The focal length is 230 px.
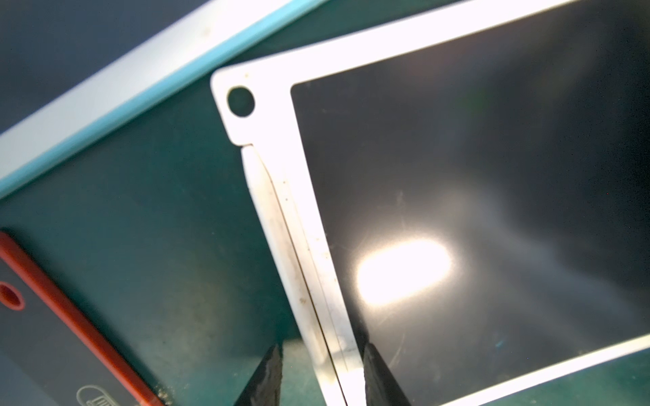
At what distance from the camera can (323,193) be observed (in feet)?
0.261

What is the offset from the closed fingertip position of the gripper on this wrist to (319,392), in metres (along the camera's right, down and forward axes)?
(-0.001, 0.024, 0.007)

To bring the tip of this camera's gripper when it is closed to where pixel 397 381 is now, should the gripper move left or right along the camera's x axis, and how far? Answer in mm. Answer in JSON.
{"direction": "right", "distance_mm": 35}

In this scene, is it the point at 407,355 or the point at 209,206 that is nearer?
the point at 209,206

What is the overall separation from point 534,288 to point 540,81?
0.243ft

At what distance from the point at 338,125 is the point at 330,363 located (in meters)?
0.089

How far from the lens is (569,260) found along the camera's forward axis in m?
0.092

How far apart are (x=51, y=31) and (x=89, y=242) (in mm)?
59

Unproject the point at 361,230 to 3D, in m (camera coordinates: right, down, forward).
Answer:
(0.015, 0.005, 0.083)

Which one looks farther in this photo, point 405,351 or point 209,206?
point 405,351

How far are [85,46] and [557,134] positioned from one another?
14.9cm

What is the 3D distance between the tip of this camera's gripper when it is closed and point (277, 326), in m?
0.020

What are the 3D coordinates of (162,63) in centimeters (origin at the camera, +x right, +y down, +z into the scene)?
(-4.5, -4.1, 6.5)

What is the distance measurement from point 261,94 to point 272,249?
0.157ft

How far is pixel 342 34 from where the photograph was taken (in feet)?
0.221

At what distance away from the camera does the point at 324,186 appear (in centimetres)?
7.9

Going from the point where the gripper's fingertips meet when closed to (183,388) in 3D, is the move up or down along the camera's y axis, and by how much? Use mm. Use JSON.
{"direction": "down", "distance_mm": 19}

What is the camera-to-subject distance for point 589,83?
0.245ft

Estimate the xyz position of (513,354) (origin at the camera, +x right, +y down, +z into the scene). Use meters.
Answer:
(0.087, 0.058, 0.103)

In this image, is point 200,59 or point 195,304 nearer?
point 200,59

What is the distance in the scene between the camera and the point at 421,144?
0.077 meters

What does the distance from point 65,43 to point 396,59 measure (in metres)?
0.095

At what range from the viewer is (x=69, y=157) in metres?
0.072

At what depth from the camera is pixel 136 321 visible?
0.289 ft

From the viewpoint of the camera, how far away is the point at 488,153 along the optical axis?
3.10 inches
